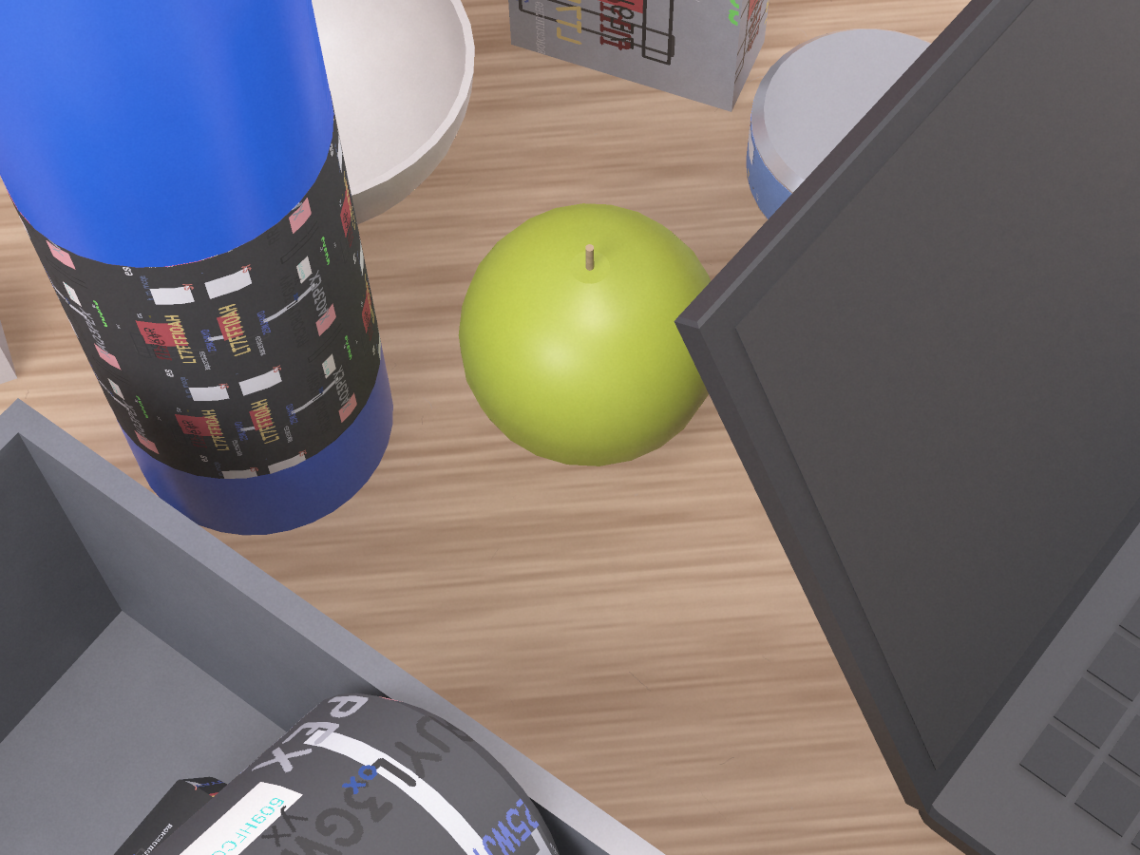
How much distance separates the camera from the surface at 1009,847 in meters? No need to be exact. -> 0.52
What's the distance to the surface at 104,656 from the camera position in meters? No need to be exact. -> 0.57
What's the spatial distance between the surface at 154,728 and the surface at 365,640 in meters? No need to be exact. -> 0.07
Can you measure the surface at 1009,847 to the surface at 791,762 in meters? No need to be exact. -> 0.07
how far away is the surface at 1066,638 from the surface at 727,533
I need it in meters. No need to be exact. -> 0.11
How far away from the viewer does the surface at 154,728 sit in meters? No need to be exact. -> 0.56
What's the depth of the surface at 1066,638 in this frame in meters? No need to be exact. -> 0.56
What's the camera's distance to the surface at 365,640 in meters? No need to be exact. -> 0.57
